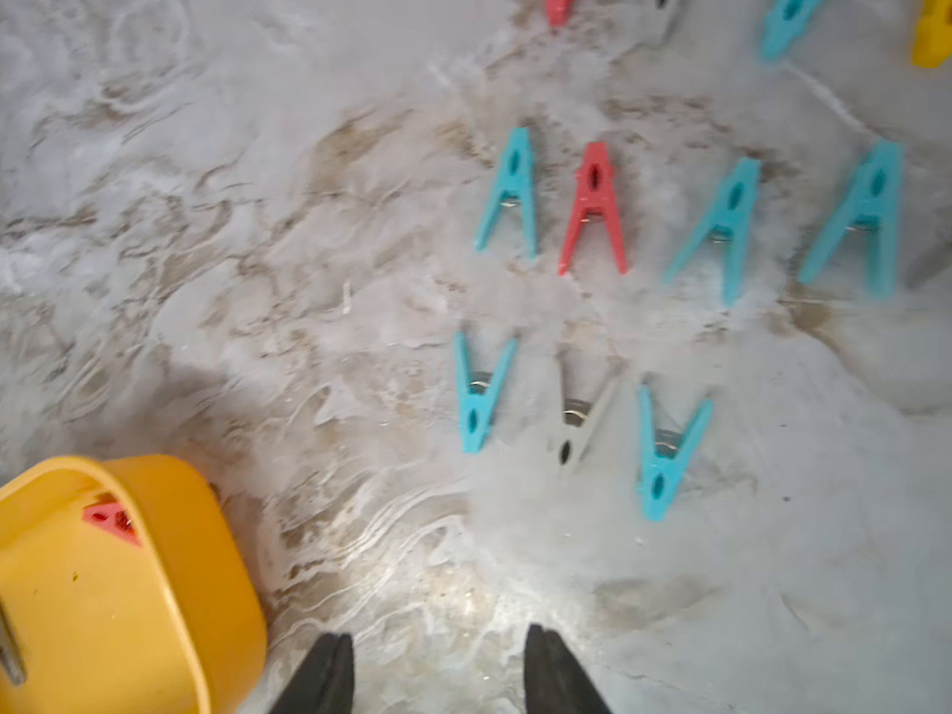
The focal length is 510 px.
Question: i'm wondering: would 40 centimeters forward leave the fingertips short of the red clothespin near (597, 175)? Answer yes or no.
Answer: no

Question: If the gripper has to avoid the red clothespin near (597, 175), which way should it move vertically in the image, up or down?
Answer: down

Question: Should the gripper move up or down in the image if it needs to get closer to the teal clothespin near (727, 218)?
Answer: up

Question: Please say which way the teal clothespin near (727, 218) must be moved horizontally for it to be centred in this photo.
Answer: left

Question: To come in line with the stationary gripper, must the red clothespin near (597, 175) move to the left? Answer yes or no.
Answer: yes

